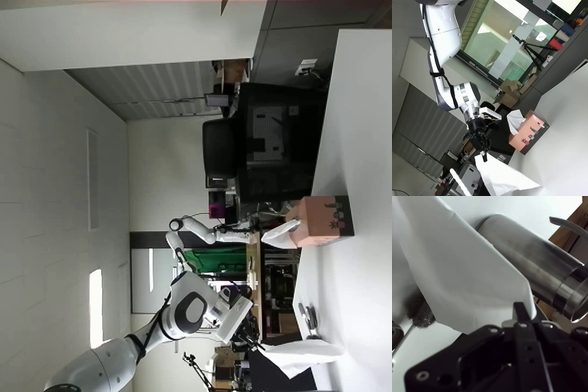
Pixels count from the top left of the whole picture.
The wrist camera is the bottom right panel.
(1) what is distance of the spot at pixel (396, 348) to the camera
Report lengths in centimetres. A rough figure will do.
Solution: 43 cm
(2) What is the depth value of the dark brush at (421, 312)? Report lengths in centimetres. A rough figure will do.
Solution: 38 cm
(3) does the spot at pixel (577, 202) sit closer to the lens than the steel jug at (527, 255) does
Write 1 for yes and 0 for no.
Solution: 0
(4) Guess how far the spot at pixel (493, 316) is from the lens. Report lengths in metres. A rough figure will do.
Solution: 0.19 m
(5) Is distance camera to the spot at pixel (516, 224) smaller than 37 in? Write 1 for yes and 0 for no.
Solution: 1
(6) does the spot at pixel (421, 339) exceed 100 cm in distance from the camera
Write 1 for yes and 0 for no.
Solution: 0
